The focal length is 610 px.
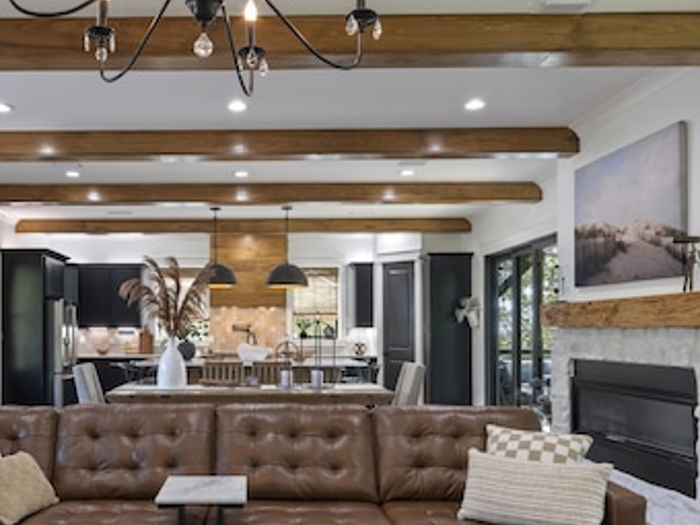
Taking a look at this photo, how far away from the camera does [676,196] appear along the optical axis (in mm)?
4215

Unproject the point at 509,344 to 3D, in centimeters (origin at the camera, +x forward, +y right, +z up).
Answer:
(793, 191, -105)

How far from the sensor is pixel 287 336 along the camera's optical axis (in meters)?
9.73

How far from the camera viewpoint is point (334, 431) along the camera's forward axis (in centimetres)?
312

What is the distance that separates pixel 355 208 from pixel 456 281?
1.82m

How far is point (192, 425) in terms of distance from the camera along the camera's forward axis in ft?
9.97

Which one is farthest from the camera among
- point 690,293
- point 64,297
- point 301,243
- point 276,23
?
point 301,243

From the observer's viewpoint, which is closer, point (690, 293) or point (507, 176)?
point (690, 293)

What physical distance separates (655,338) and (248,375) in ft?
12.2

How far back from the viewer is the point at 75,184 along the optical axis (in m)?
6.34

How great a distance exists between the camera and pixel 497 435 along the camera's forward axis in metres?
3.02

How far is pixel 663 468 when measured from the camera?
4203 mm

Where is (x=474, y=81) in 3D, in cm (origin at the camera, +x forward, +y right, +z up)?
(427, 76, 114)

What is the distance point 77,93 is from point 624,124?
149 inches

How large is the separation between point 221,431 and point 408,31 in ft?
7.35

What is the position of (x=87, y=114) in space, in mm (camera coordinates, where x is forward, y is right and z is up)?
(4396, -1961, 1103)

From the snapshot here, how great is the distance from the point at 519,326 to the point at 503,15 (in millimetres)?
4876

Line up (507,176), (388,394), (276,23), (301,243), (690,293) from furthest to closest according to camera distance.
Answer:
(301,243) > (507,176) > (388,394) > (690,293) > (276,23)

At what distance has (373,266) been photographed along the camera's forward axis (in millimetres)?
9998

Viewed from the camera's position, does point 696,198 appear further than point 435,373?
No

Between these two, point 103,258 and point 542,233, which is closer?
point 542,233

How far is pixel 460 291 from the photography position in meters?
8.85

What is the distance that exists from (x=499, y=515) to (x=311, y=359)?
259 inches
